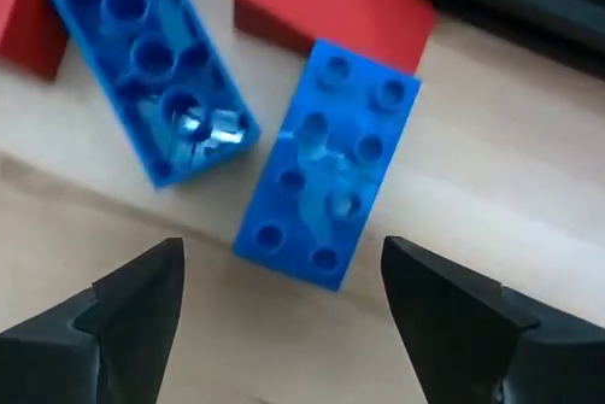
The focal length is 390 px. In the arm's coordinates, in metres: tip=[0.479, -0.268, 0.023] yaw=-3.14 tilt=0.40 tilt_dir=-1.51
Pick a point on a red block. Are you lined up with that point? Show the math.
Red block: at (353, 7)
Where the gripper would land: (283, 254)
Offset right in the image ≈ 0.019 m
Offset up in the image ≈ 0.070 m
Image right, in the arm's axes = (cos(yaw), sin(yaw)) = (cos(-3.14), sin(-3.14)) = (-1.000, -0.002)
Image up, in the arm's axes = (-sin(yaw), cos(yaw)) = (0.002, -1.000)
Move = offset right × image right + offset up × image up = 0.019 × (-1.000, -0.002) + 0.070 × (0.002, -1.000) = (-0.019, -0.070) m
Goal = tip + move = (0.479, -0.268) + (-0.019, -0.070) = (0.460, -0.338) m
Length of the move = √((-0.019)² + (-0.070)²) = 0.073 m
Lined up (within 0.02 m)? 0.073 ≥ 0.02, so no
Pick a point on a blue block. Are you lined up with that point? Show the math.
Blue block: at (324, 173)
Where the gripper would land: (283, 254)
Offset right in the image ≈ 0.010 m
Offset up in the image ≈ 0.023 m
Image right, in the arm's axes = (cos(yaw), sin(yaw)) = (cos(-3.14), sin(-3.14)) = (-1.000, -0.002)
Image up, in the arm's axes = (-sin(yaw), cos(yaw)) = (0.002, -1.000)
Move = offset right × image right + offset up × image up = 0.010 × (-1.000, -0.002) + 0.023 × (0.002, -1.000) = (-0.010, -0.023) m
Goal = tip + move = (0.479, -0.268) + (-0.010, -0.023) = (0.469, -0.291) m
Length of the move = √((-0.010)² + (-0.023)²) = 0.025 m
Lined up (within 0.02 m)? 0.025 ≥ 0.02, so no
